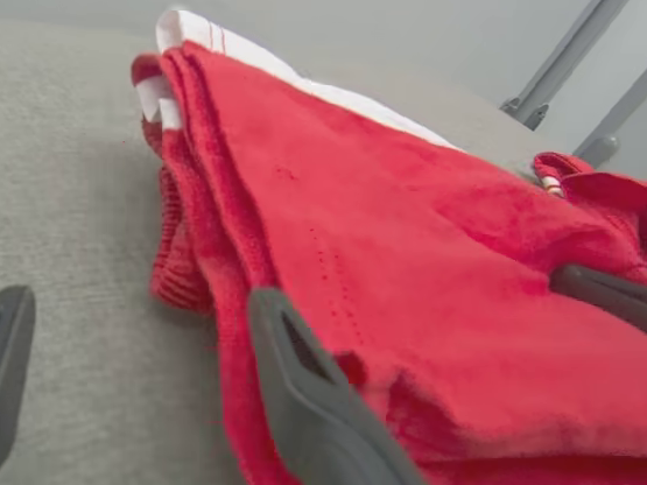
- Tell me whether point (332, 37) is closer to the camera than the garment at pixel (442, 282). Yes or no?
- No.
